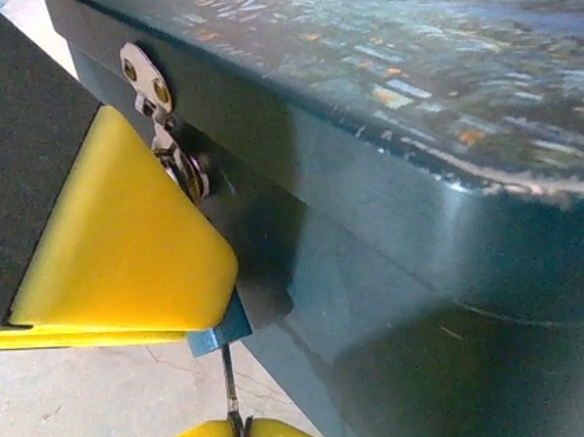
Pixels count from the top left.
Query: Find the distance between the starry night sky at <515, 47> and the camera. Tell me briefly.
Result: Depth: 8.2 centimeters.
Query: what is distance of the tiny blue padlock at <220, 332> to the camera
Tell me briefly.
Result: It's roughly 10.4 centimeters from the lens.
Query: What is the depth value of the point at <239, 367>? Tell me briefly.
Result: Approximately 18.9 centimeters.
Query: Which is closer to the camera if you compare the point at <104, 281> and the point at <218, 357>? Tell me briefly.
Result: Pretty sure it's the point at <104, 281>.
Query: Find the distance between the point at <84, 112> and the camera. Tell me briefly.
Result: Roughly 8.0 centimeters.
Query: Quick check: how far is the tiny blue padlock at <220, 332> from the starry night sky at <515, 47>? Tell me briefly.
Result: My estimate is 6.9 centimeters.
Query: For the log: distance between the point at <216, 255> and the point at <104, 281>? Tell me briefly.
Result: About 2.6 centimeters.
